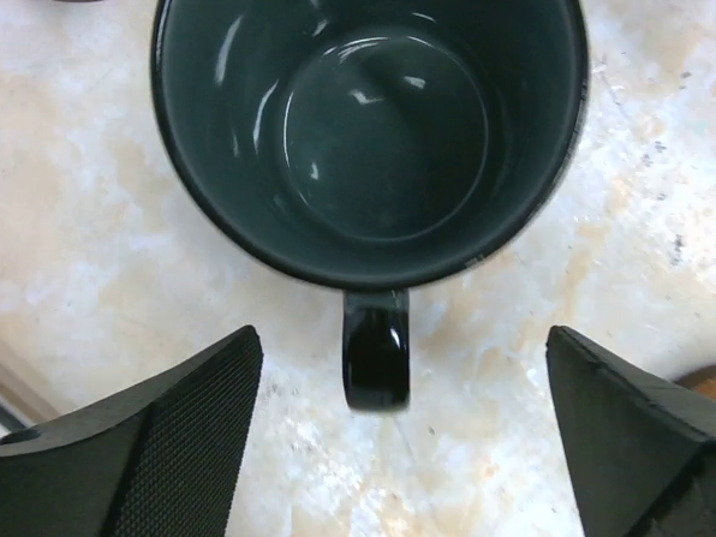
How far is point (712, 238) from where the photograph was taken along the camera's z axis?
190mm

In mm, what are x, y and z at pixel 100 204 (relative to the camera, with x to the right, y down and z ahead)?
(-101, -25, 213)

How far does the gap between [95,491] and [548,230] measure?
17.1 centimetres

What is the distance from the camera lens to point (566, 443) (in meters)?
0.128

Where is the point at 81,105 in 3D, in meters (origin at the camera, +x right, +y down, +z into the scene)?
(-0.107, -0.063, 0.210)

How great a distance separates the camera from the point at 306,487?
0.213m

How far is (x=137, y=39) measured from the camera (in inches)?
8.11

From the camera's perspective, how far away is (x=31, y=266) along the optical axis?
0.217 m

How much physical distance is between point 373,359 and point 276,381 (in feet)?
0.328

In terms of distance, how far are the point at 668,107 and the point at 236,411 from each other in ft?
0.612

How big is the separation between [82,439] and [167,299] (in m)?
0.144

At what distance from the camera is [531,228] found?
0.197 m

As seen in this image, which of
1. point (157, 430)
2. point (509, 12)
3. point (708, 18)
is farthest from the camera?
point (708, 18)

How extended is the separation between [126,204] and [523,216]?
0.539 feet

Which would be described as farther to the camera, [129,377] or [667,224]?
[129,377]

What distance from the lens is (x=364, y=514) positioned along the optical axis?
212 millimetres

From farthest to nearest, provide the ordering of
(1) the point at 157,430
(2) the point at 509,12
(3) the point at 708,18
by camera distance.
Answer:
(3) the point at 708,18
(2) the point at 509,12
(1) the point at 157,430

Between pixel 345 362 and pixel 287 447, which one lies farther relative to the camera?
pixel 287 447

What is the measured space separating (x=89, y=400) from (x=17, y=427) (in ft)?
0.081

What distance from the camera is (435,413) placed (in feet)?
0.675

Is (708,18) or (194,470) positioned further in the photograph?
(708,18)

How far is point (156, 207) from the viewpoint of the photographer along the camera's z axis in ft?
0.690

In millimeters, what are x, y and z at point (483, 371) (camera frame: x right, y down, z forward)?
(50, 41, 203)
